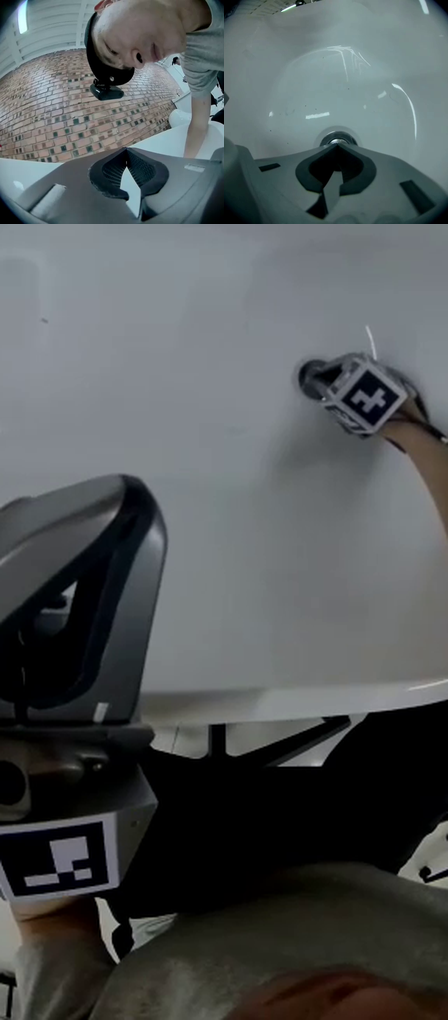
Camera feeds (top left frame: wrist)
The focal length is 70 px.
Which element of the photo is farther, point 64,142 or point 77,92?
point 77,92

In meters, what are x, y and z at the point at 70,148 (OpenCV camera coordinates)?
(-0.324, 0.268, 0.435)

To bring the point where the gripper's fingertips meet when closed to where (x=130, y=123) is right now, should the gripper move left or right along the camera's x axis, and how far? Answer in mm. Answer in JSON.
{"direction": "right", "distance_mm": 155}

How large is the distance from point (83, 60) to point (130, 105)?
1004mm

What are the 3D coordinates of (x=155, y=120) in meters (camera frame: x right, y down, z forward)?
(0.544, 0.110, 0.715)

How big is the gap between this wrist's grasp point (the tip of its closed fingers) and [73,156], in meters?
0.522

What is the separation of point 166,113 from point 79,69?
1.433 metres

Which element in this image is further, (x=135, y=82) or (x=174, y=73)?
(x=174, y=73)

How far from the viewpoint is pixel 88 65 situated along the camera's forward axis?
832 mm

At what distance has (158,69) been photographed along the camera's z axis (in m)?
1.615

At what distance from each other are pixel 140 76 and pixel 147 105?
61.4 centimetres

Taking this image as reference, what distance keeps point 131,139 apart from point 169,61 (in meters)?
3.553

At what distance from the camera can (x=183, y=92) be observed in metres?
1.600

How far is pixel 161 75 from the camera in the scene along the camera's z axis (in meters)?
1.444

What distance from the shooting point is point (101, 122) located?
57.0cm

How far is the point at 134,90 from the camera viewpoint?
32.76 inches

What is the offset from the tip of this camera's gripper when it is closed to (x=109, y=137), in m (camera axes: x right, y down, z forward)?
(-0.046, 0.159, 0.425)

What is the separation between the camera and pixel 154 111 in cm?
77.3

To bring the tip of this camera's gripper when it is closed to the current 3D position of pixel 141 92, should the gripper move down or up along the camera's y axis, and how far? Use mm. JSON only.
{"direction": "up", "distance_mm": 327}

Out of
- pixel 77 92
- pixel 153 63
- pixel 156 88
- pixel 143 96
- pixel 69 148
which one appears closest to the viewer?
pixel 69 148

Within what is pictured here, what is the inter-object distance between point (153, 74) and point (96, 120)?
1679 millimetres

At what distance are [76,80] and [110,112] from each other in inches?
21.07

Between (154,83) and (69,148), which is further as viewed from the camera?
(154,83)

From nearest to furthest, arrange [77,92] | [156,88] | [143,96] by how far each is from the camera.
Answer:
1. [77,92]
2. [143,96]
3. [156,88]

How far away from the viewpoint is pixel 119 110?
0.653 m

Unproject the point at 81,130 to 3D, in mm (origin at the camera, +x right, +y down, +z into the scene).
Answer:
(-249, 147, 508)

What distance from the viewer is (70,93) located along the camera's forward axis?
2.002 feet
